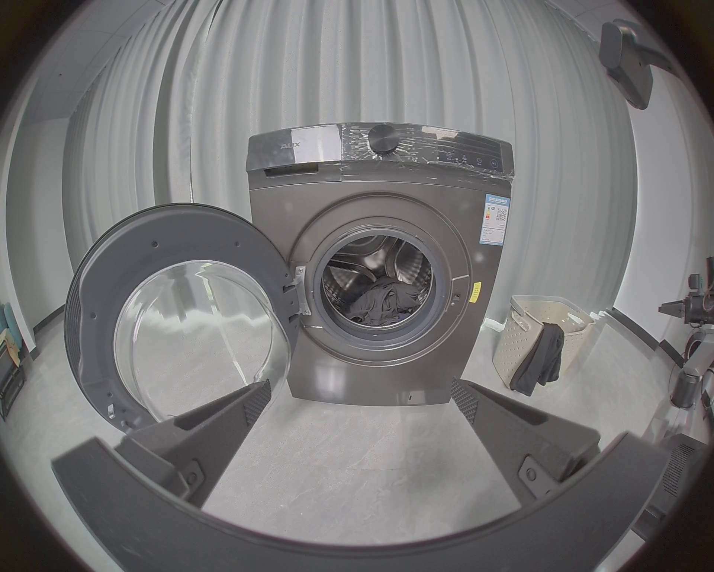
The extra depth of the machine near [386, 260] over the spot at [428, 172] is 37 centimetres.
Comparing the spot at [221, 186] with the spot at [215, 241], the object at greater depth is the spot at [221, 186].
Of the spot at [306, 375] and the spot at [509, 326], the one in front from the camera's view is the spot at [306, 375].
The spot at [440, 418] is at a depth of 57 centimetres.
